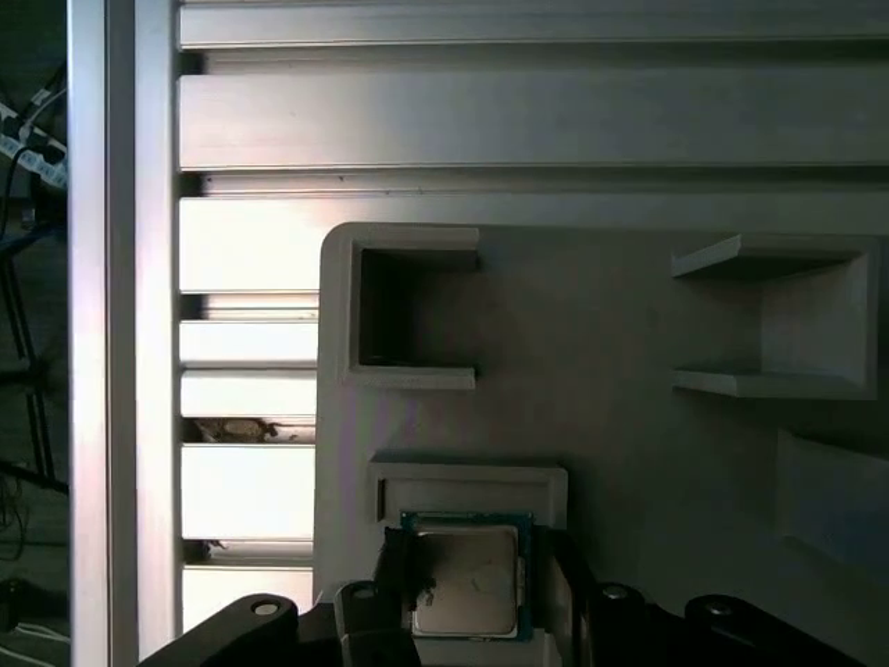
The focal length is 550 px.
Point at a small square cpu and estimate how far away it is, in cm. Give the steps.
Position in the image: (477, 555)
Endpoints: (465, 638), (467, 514)
Span in the image = √((467 - 465)² + (638 - 514)²) = 124 px
True span ≈ 3.4 cm
Distance = focal length · true span / span in the image = 550 · 3.4 / 124 = 15.1 cm
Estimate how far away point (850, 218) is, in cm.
17.1
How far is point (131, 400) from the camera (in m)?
0.179
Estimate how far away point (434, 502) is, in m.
0.159
